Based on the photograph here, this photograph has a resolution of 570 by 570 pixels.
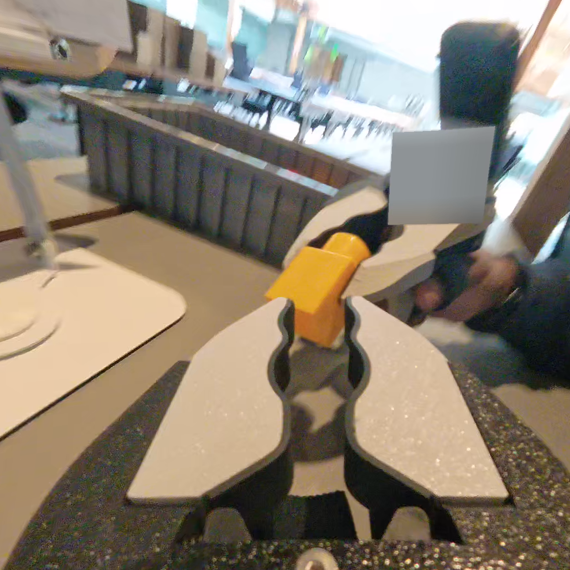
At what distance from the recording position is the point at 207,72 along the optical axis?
283.2 centimetres

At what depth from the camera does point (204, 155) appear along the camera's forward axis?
1.368ft

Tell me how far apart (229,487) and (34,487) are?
16.1 centimetres

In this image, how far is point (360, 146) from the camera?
6.743 ft

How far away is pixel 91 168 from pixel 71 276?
0.244 meters

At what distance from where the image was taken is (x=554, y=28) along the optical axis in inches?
174.69

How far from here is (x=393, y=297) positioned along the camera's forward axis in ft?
0.628

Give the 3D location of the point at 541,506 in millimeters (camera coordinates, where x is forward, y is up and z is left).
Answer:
(54, -39, -46)

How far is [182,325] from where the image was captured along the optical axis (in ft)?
0.976

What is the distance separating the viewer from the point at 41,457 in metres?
0.182

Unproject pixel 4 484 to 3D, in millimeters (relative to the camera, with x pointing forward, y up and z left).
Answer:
(167, -94, 128)

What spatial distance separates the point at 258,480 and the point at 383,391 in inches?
1.46

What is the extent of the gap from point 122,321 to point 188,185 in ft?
0.740

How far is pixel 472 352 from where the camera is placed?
14.05 inches

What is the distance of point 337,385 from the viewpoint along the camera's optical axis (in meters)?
0.273

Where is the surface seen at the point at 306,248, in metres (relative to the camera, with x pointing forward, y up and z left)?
(0.194, 0.018, -0.013)
